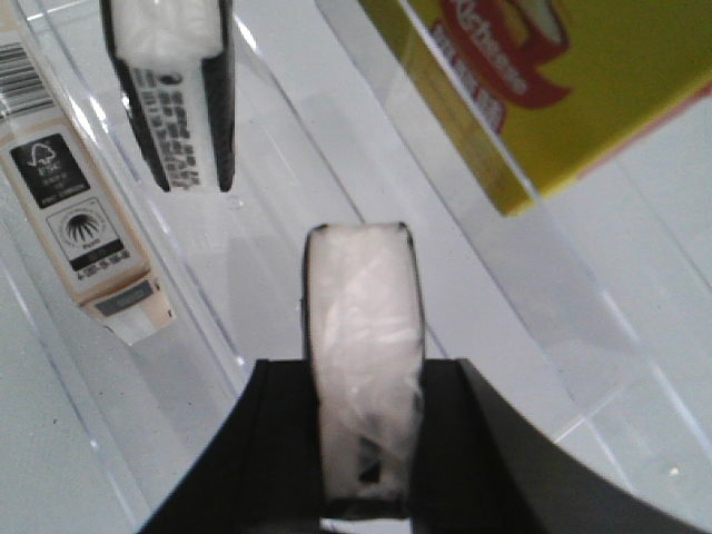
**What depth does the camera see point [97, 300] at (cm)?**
Approx. 16.2 centimetres

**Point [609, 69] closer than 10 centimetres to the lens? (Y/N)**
Y

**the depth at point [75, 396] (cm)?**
Approx. 23.1 centimetres

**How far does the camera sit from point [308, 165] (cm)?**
Approx. 28.7 centimetres

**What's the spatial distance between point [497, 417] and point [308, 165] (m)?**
Approx. 0.212 metres

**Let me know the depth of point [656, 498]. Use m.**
Approx. 0.277 metres

